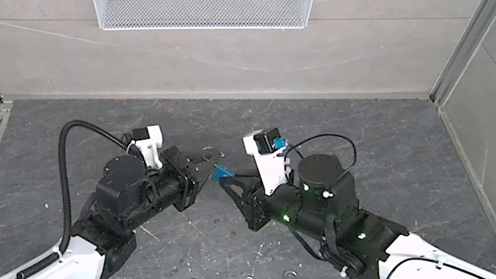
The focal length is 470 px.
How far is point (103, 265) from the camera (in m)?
0.609
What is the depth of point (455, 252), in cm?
95.9
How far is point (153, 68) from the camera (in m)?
1.196
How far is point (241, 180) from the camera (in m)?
0.716
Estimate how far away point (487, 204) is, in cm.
108.9
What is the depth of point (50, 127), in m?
1.169
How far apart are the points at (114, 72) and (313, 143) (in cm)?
53.3
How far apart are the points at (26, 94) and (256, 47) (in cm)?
62.6
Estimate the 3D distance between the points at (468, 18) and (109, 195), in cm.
96.0
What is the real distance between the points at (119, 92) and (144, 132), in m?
0.515
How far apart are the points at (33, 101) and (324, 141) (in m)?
0.751
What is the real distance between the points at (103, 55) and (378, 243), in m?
0.809
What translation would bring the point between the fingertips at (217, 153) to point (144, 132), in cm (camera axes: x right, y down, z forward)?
-12.1, -3.5, -1.0
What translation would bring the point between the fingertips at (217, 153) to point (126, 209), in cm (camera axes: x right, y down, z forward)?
-13.2, 7.2, -13.6
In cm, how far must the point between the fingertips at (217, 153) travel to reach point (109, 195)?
23.5
